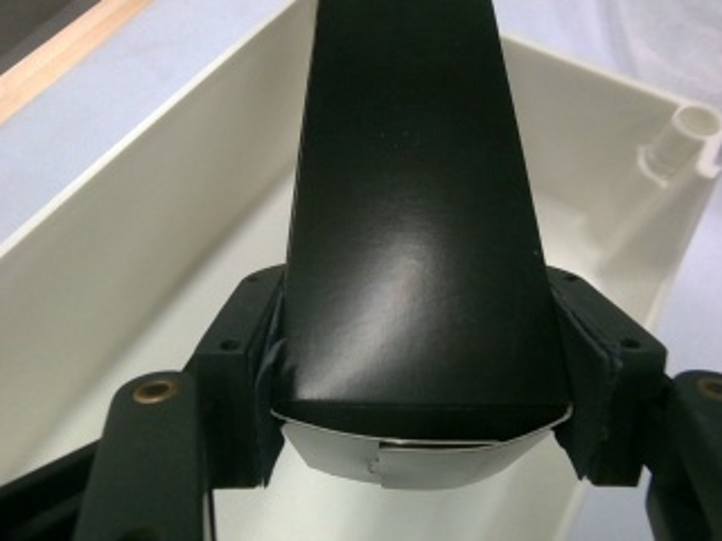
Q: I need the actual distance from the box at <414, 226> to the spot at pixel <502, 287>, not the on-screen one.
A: approximately 0.8 inches
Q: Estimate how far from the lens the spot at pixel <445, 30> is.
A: approximately 5.7 inches
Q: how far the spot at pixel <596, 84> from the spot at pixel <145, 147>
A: approximately 7.3 inches
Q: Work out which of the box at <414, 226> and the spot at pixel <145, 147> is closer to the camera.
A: the box at <414, 226>
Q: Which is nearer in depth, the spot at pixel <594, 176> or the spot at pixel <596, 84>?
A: the spot at pixel <596, 84>
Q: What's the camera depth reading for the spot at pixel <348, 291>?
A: approximately 3.5 inches
